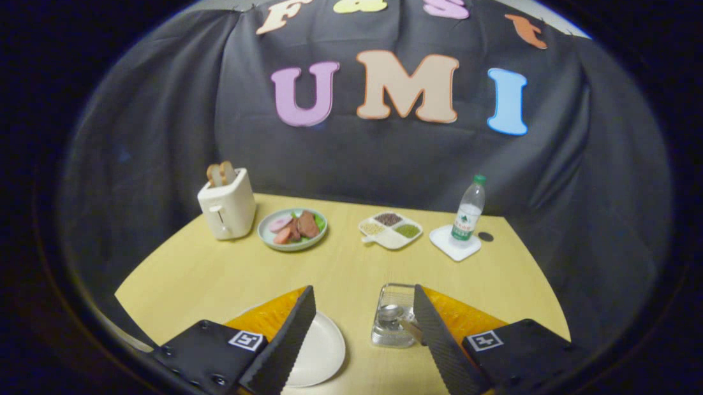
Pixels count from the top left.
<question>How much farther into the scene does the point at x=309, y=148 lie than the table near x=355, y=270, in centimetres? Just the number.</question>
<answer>33.3</answer>
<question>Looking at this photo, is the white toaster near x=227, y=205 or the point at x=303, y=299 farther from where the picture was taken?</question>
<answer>white toaster near x=227, y=205</answer>
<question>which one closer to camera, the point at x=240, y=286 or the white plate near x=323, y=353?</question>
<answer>white plate near x=323, y=353</answer>
